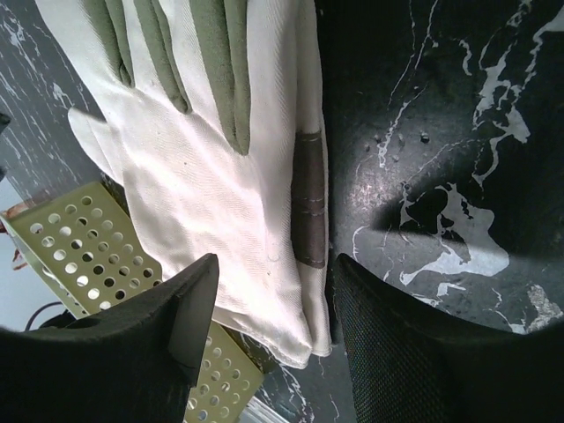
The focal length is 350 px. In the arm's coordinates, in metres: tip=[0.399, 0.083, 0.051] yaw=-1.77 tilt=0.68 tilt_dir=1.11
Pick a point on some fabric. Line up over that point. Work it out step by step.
Fabric: pixel (208, 92)
Spot straight below the gripper: (284, 253)
Offset right in the picture ≈ -0.035 m
Offset up in the picture ≈ 0.063 m
Picture right, in the arm's axes = (cos(yaw), sin(yaw)) = (cos(-1.77), sin(-1.77)) = (-0.198, -0.980)
Picture up, in the arm's axes = (-sin(yaw), cos(yaw)) = (0.980, -0.198)
Move = offset right * picture right + offset up * picture up = -0.035 * (-0.198, -0.980) + 0.063 * (0.980, -0.198) = (0.069, 0.022) m
Target = tip + move = (0.399, 0.083) + (0.069, 0.022) = (0.468, 0.105) m
Length of the move = sqrt(0.069^2 + 0.022^2) = 0.072 m
Lined up before the move (within 0.02 m)? 0.072 >= 0.02, so no
